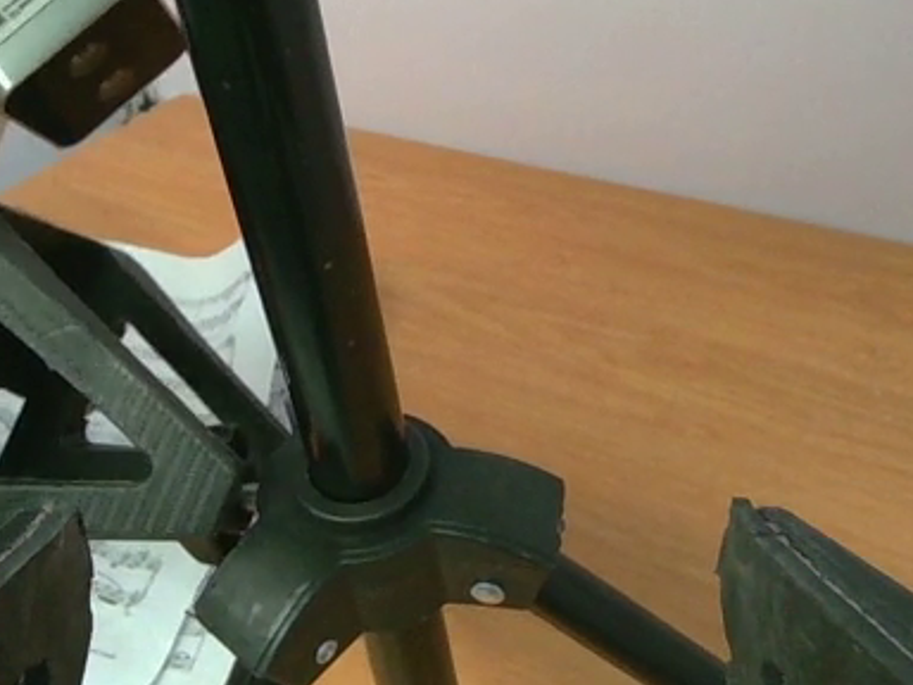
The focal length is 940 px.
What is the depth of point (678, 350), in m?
0.549
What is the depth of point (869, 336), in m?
0.539
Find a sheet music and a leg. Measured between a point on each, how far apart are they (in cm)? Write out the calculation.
Sheet music: pixel (158, 671), depth ~ 40.7 cm
Leg: pixel (590, 612), depth ~ 17.1 cm
Difference across the image ~ 18.8 cm
Depth difference = 40.7 - 17.1 = 23.6 cm
Total distance = sqrt(difference across the image**2 + depth difference**2) = sqrt(18.8**2 + 23.6**2) = 30.2 cm
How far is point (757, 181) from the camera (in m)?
0.652
